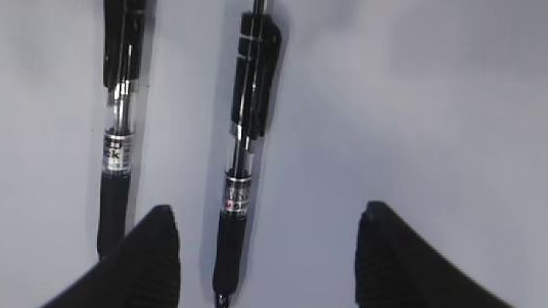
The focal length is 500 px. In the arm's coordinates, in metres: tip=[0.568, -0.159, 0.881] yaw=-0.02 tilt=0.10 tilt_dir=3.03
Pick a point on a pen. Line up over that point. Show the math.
Pen: at (259, 50)
Spot straight below the gripper: (280, 88)
Error right in the picture ≈ -0.008 m
Error up in the picture ≈ 0.017 m
Picture right, in the arm's axes = (cos(yaw), sin(yaw)) = (cos(-0.02), sin(-0.02)) = (1.000, -0.020)
Picture up, in the arm's axes = (-sin(yaw), cos(yaw)) = (0.020, 1.000)
Move = error right × picture right + error up × picture up = -0.008 × (1.000, -0.020) + 0.017 × (0.020, 1.000) = (-0.008, 0.017) m
Goal = tip + move = (0.568, -0.159) + (-0.008, 0.017) = (0.560, -0.142) m
Length of the move = √((-0.008)² + 0.017²) = 0.019 m
Already lined up (within 0.02 m)? 0.019 < 0.02, so yes
